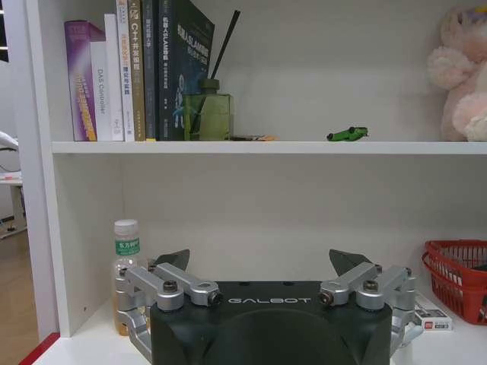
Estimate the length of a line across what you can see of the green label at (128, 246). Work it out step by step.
Actual size: about 4.0 cm
Edges: (116, 248), (139, 246)
Size in the image = sqrt((139 - 116)^2 + (248 - 246)^2) = 23 px
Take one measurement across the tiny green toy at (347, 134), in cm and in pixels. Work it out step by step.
Actual size: about 7.4 cm
Edges: (329, 134), (367, 134)
Size in the image = 367 - 329 = 38 px
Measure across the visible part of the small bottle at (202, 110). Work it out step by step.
Actual size: about 9.4 cm
Edges: (184, 110), (233, 110)
Size in the image = 233 - 184 = 49 px
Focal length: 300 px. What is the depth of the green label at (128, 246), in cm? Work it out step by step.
Depth = focal length * actual size / size in the image = 300 * 4.0 / 23 = 52.2 cm
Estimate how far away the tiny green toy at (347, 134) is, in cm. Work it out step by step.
Depth = focal length * actual size / size in the image = 300 * 7.4 / 38 = 58.4 cm
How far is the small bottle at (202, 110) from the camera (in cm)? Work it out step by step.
Depth = focal length * actual size / size in the image = 300 * 9.4 / 49 = 57.6 cm
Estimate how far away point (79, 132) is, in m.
0.54
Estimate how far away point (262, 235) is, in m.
0.74
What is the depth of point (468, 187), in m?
0.69
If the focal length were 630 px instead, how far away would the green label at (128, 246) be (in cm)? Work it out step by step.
Depth = focal length * actual size / size in the image = 630 * 4.0 / 23 = 109.6 cm
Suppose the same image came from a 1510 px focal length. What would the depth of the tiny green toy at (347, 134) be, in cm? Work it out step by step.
Depth = focal length * actual size / size in the image = 1510 * 7.4 / 38 = 294.1 cm
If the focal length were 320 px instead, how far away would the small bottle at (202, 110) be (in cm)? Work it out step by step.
Depth = focal length * actual size / size in the image = 320 * 9.4 / 49 = 61.4 cm
